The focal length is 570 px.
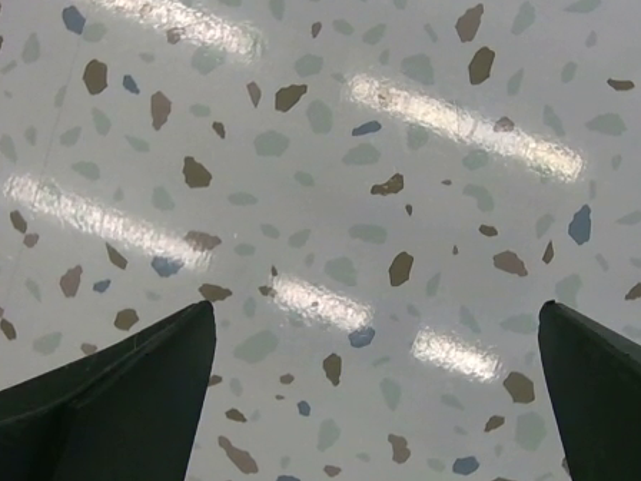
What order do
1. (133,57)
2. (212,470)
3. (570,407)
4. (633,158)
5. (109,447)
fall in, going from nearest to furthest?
1. (109,447)
2. (570,407)
3. (633,158)
4. (133,57)
5. (212,470)

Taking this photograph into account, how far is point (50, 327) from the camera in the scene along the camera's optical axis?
13.97 inches

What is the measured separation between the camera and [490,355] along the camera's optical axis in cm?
31.5

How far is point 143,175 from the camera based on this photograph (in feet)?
1.094

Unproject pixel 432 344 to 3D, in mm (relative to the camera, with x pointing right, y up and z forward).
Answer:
(65, -60, 319)

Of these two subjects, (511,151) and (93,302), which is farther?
(93,302)

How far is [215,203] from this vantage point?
329 millimetres

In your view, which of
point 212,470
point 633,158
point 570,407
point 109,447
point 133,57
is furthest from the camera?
point 212,470

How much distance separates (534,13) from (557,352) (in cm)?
22.3

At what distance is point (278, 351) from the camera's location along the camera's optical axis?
33.4 cm

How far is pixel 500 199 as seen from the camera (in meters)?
0.303

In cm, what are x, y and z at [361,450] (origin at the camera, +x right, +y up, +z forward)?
(2.5, -12.6, 33.4)

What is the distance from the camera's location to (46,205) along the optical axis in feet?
1.132

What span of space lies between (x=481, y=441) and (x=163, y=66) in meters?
0.281

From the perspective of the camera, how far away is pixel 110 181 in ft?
1.106

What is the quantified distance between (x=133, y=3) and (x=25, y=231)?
0.480 feet

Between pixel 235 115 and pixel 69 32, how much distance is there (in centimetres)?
10.4

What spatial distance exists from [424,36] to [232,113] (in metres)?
0.113

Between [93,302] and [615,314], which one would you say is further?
[93,302]

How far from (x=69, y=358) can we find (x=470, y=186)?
0.852 ft

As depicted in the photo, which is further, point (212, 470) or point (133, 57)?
point (212, 470)

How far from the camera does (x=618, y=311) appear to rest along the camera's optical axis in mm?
300

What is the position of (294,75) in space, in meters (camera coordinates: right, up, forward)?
(-0.014, 0.090, 0.313)
